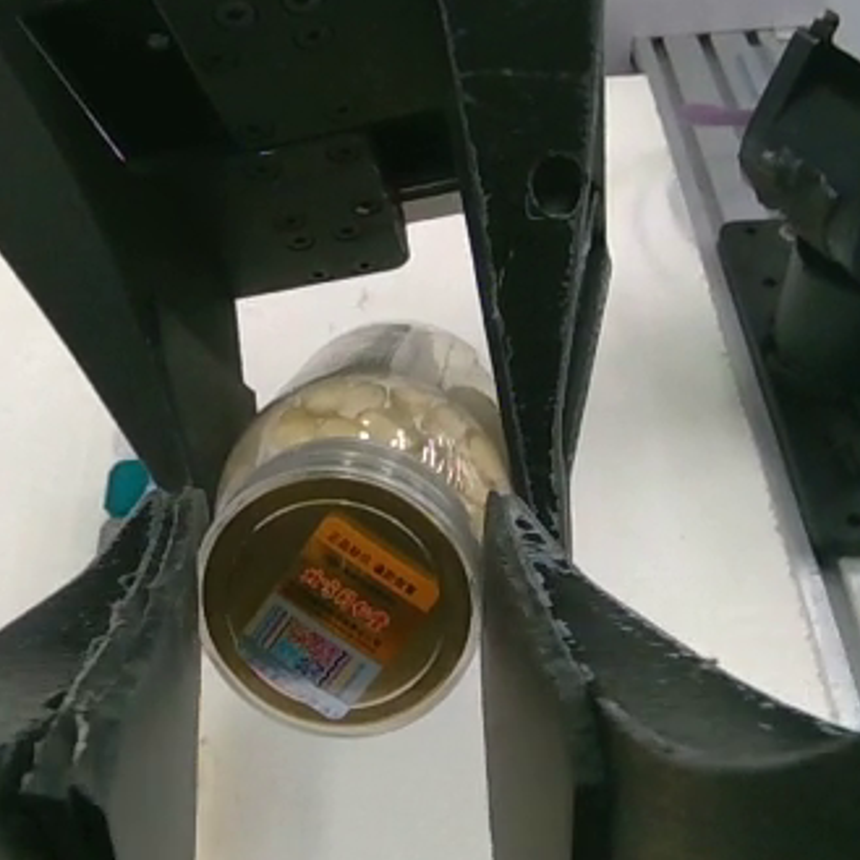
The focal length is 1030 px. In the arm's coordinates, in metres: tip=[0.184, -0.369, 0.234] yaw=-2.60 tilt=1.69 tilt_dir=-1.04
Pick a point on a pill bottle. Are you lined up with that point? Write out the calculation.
Pill bottle: pixel (346, 529)
Spot straight below the gripper: (352, 520)
Error right in the image ≈ 0.001 m
Error up in the image ≈ -0.010 m
Image right, in the arm's axes = (cos(yaw), sin(yaw)) = (cos(-2.60), sin(-2.60)) = (-0.857, -0.516)
Image up, in the arm's axes = (-sin(yaw), cos(yaw)) = (0.516, -0.857)
Move = error right * image right + error up * image up = 0.001 * (-0.857, -0.516) + (-0.010) * (0.516, -0.857) = (-0.006, 0.008) m
Goal = tip + move = (0.184, -0.369) + (-0.006, 0.008) = (0.178, -0.361) m
Length of the move = sqrt((-0.006)^2 + 0.008^2) = 0.010 m
Lined up (within 0.02 m)? 0.010 < 0.02, so yes
